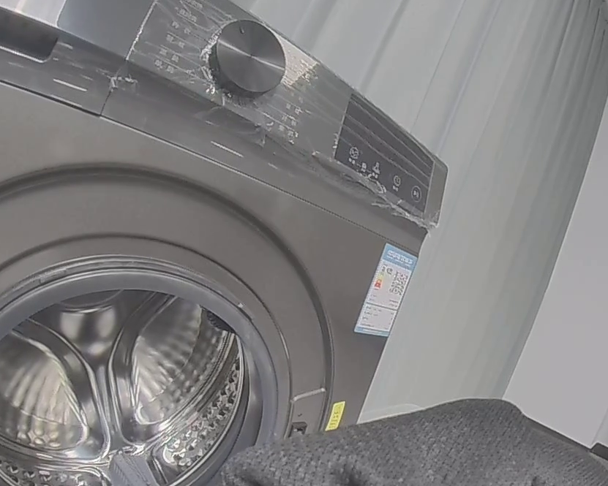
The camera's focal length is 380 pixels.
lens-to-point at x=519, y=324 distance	2.1 metres
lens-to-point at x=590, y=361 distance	1.9 metres
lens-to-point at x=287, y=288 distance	0.4 metres
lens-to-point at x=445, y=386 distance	1.7 metres
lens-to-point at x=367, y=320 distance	0.4 metres
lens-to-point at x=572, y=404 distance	1.9 metres
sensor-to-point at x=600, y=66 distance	2.1 metres
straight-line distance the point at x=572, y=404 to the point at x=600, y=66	2.4 metres
